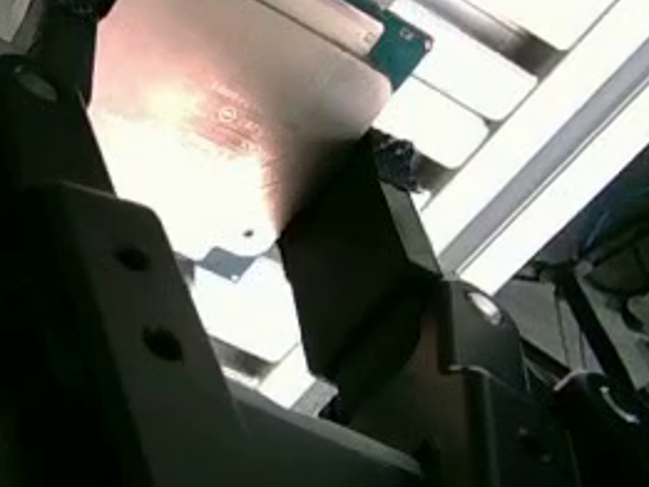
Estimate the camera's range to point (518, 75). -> 24.9 cm
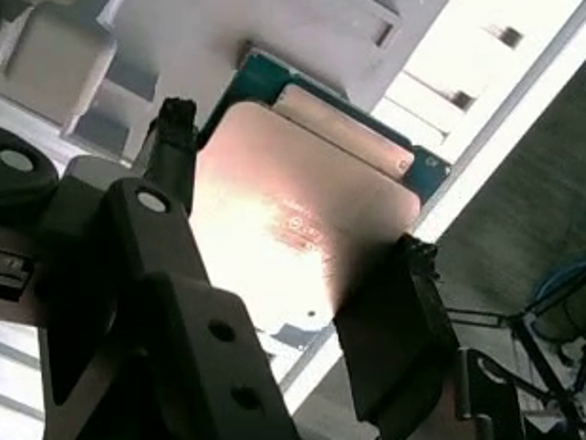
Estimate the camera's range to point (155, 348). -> 8.2 cm
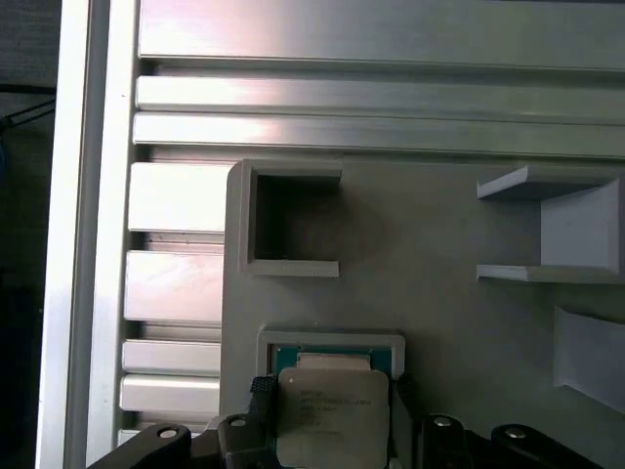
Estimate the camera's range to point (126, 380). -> 17.1 cm
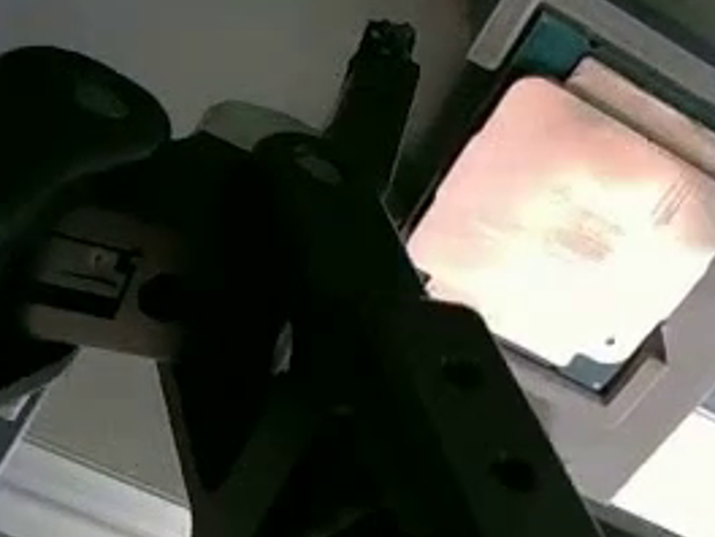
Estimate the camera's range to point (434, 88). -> 16.9 cm
